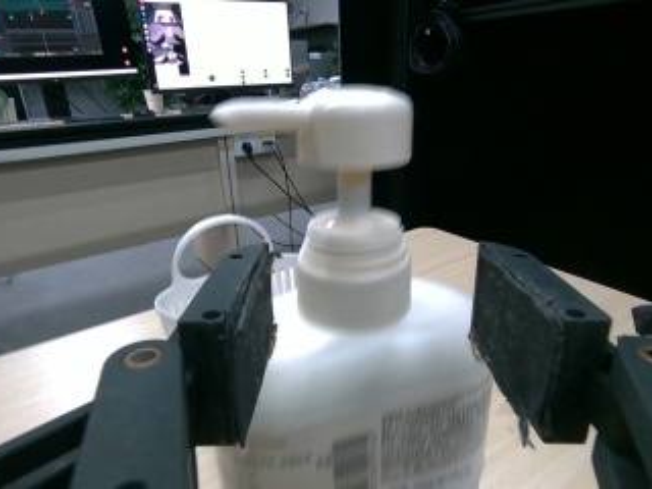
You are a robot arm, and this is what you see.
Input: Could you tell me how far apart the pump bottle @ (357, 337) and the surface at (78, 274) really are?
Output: 2.37 meters.
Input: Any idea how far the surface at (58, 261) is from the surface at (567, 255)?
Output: 1.58 meters.
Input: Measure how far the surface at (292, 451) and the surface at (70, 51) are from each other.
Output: 1.93 meters.
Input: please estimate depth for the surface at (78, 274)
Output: 2.18 meters.
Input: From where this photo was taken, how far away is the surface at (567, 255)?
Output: 1.20 meters.
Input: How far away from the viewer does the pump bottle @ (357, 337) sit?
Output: 0.14 meters.
